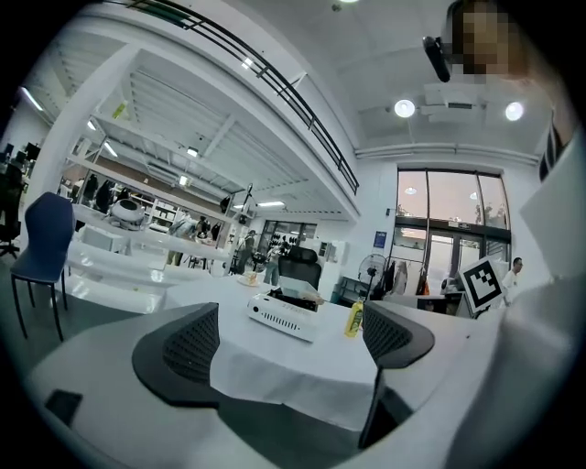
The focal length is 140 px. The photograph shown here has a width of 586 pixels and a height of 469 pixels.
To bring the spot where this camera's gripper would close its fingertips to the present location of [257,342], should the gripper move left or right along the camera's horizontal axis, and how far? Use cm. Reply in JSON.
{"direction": "left", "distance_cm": 11.0}

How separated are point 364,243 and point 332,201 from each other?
1639 mm

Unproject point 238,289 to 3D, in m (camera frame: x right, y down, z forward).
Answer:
(-0.298, 0.306, 0.709)

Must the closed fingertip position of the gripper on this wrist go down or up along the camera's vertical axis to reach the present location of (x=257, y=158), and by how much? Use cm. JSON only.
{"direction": "up", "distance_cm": 170.0}

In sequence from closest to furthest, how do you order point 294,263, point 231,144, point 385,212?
point 294,263, point 231,144, point 385,212

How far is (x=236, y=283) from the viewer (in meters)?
0.809

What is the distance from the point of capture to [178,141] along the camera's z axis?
2.351 m

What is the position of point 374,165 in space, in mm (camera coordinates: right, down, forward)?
(2855, -2439, 4131)

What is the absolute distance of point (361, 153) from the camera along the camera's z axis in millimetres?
4128

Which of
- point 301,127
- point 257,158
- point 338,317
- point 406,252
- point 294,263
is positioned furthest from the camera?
point 406,252

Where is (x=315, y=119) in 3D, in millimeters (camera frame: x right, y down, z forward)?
(487, -2441, 2404)

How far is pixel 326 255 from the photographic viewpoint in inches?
153.03

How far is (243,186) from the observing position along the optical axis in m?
1.544

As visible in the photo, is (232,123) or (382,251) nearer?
(232,123)

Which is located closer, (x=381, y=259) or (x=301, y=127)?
(x=301, y=127)

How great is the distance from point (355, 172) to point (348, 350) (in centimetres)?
524.5

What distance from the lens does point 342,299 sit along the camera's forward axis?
353.0cm

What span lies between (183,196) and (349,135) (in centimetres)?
671.9

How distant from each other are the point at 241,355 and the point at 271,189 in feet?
13.467

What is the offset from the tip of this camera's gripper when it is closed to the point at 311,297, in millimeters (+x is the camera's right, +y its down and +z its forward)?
(68, 190, 400)

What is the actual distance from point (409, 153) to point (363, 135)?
5.731 ft

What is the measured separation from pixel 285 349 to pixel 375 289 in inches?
141.44

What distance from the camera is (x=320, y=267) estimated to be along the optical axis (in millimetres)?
1584

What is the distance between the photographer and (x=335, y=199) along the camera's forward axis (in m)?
3.001

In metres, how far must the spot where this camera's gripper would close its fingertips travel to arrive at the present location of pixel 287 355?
0.350

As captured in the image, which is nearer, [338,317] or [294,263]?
[338,317]

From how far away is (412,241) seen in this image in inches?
121.25
